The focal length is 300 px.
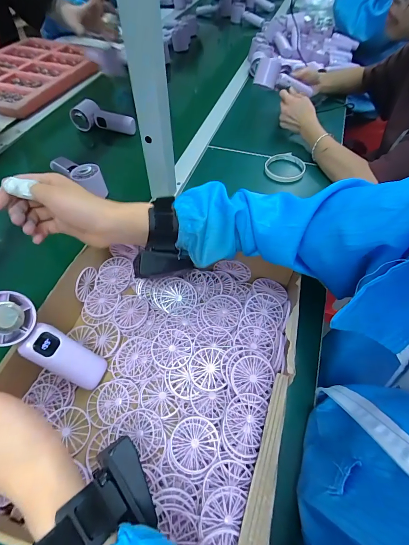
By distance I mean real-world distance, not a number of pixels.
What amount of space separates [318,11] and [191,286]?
178.6cm

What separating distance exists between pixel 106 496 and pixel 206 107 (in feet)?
5.15

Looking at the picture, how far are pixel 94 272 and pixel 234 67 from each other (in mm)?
1362

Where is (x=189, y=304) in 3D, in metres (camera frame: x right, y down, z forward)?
(-0.021, 0.045, 0.416)

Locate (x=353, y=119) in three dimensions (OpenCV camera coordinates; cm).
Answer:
(66.8, -68.3, 132.2)

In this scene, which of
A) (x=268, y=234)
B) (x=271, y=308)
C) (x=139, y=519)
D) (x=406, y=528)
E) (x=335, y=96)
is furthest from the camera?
(x=335, y=96)

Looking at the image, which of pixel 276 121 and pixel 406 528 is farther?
pixel 276 121

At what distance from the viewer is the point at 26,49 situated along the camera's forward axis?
99.8cm

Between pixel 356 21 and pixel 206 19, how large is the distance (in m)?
0.74

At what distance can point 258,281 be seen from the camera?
0.43m

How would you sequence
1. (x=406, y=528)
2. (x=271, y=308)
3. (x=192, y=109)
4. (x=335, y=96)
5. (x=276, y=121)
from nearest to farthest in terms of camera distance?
(x=406, y=528), (x=271, y=308), (x=276, y=121), (x=335, y=96), (x=192, y=109)

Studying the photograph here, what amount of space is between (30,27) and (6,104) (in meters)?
0.62

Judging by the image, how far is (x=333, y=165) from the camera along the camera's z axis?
59.5 cm

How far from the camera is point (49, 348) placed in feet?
1.08

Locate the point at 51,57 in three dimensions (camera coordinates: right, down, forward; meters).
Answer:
(-0.500, -0.706, 0.968)

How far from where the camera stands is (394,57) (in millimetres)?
756

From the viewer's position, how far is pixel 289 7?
1414 mm

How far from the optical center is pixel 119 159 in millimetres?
828

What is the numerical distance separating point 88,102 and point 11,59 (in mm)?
503

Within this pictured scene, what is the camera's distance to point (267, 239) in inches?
13.97

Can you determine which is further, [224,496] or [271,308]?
[271,308]

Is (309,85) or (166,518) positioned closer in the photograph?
(166,518)

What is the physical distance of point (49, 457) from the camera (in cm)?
20.8
